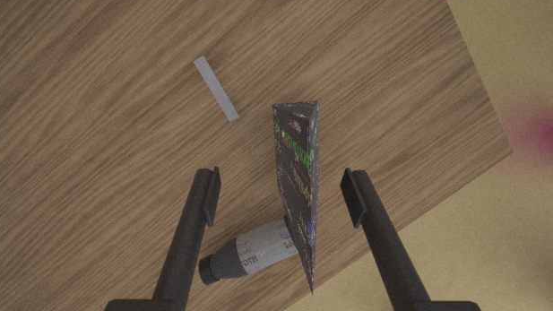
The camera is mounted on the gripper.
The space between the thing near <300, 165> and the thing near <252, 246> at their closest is 2.6 cm.
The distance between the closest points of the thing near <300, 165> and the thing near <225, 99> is 3.6 cm.
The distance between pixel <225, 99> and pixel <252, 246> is 16.0 cm.
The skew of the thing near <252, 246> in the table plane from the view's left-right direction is 23 deg.
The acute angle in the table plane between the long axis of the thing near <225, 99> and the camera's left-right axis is 62 deg.
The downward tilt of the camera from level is 72 deg.
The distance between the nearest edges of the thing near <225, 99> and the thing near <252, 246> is 12.5 cm.
